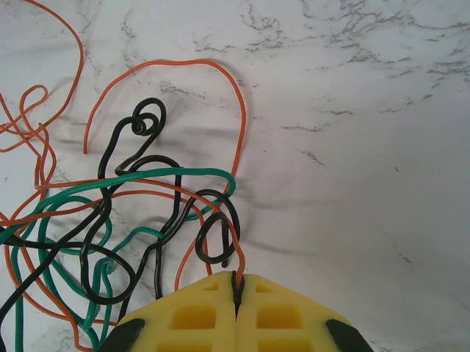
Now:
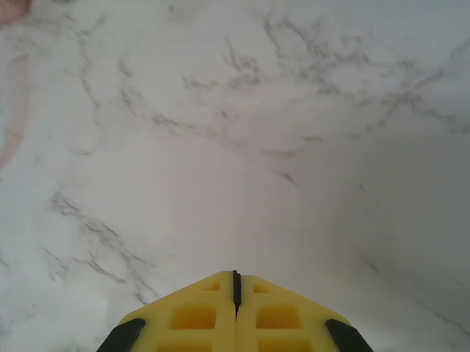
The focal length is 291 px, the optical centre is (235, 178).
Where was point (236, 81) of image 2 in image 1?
[255, 45]
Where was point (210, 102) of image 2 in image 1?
[224, 68]
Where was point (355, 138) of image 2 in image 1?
[394, 114]
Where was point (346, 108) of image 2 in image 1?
[385, 78]
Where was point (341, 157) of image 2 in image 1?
[375, 135]
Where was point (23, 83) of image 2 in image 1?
[15, 44]
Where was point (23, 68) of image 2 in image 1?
[14, 27]
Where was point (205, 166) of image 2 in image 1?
[217, 141]
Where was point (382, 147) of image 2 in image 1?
[426, 125]
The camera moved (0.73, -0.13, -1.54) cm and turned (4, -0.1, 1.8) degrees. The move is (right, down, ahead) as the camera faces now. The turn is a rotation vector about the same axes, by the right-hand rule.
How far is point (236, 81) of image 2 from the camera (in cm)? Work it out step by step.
Same point in image 1: (255, 45)
Lens distortion: small
Without the rotation = (255, 45) rotated by (-4, 0.1, -1.8) degrees = (251, 68)
Parallax in x = 251 - 236 = 15 px
Pixels from centre = 251 - 235 = 16 px
Depth = (focal length * move right - pixels from centre * move ahead) / parallax = (291 * 0.73 - 16 * (-1.54)) / 15 = (212.43 - (-24.64)) / 15 = 237.07 / 15 = 15.8 cm
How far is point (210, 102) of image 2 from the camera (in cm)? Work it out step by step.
Same point in image 1: (224, 68)
Lens distortion: small
Without the rotation = (224, 68) rotated by (-4, 0.1, -1.8) degrees = (222, 91)
Parallax in x = 222 - 210 = 12 px
Pixels from centre = 222 - 235 = -13 px
Depth = (focal length * move right - pixels from centre * move ahead) / parallax = (291 * 0.73 - (-13) * (-1.54)) / 12 = (212.43 - 20.02) / 12 = 192.41 / 12 = 16.0 cm
